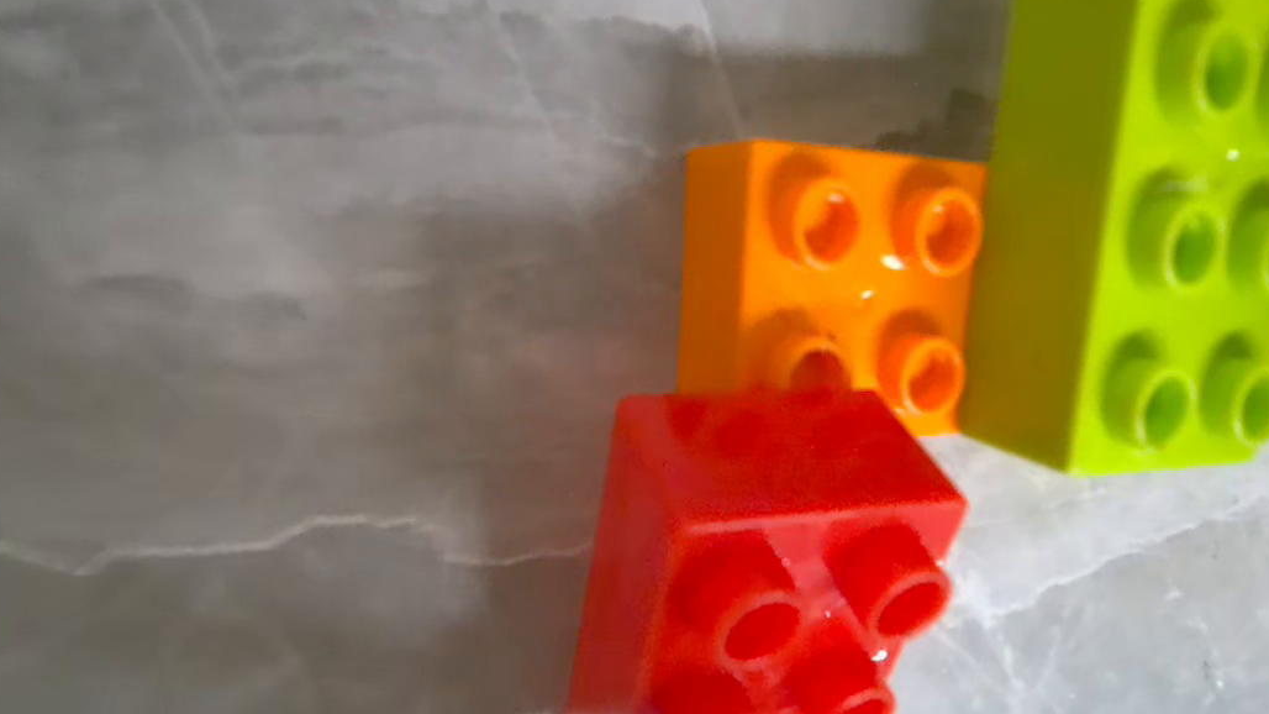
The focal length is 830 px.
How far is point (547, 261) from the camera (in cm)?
10.2
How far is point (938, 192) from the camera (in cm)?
9.7
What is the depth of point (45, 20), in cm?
7.8
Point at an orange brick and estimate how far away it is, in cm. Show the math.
Location: (831, 240)
Edge pixels: (685, 270), (967, 301)
Apparent size = √((967 - 685)² + (301 - 270)²) = 284 px
Actual size ≈ 3.5 cm
Distance = focal length × actual size / apparent size = 830 × 3.5 / 284 = 10.2 cm
